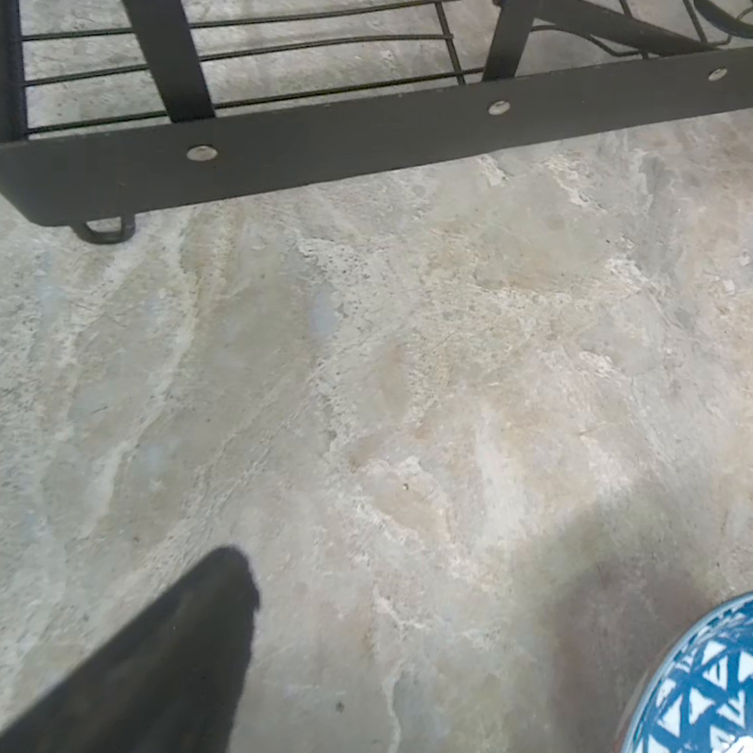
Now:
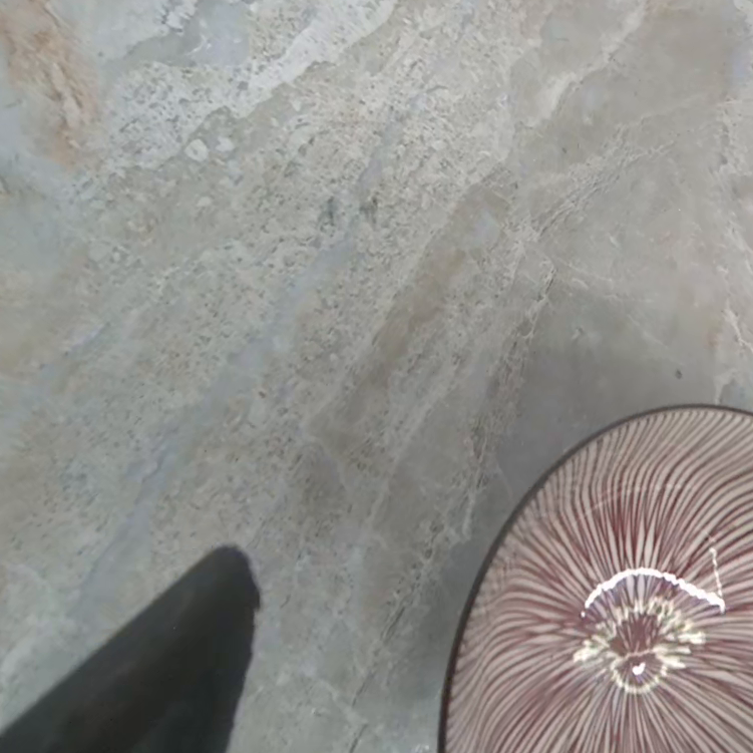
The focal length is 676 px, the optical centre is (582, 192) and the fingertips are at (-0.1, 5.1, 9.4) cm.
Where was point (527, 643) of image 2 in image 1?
out of view
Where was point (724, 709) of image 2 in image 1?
out of view
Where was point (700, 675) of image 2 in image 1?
out of view
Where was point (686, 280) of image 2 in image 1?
[322, 596]
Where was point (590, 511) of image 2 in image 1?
out of view
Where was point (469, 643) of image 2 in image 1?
out of view
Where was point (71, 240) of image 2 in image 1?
out of view
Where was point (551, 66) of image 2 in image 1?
[94, 449]
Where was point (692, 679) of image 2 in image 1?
out of view
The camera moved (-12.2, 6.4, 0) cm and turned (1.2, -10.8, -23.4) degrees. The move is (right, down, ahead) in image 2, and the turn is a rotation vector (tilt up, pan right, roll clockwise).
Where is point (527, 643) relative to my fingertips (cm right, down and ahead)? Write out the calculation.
In image 1: out of view, so can't triangulate
Depth by eye ≈ 17.2 cm
Right of the camera ≈ -1.4 cm
Down from the camera ≈ 10.7 cm
Offset = (right, down, depth) − fingertips = (-1.4, 10.7, 17.2) − (-0.1, 5.1, 9.4) = (-1.3, 5.6, 7.8) cm
Between the fingers? no
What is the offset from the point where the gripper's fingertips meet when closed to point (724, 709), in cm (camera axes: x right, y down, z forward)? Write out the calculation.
In image 1: out of view, so can't triangulate
Depth by eye ≈ 18.3 cm
Right of the camera ≈ 3.9 cm
Down from the camera ≈ 13.1 cm
Offset = (right, down, depth) − fingertips = (3.9, 13.1, 18.3) − (-0.1, 5.1, 9.4) = (4.0, 8.0, 8.9) cm
Between the fingers? no
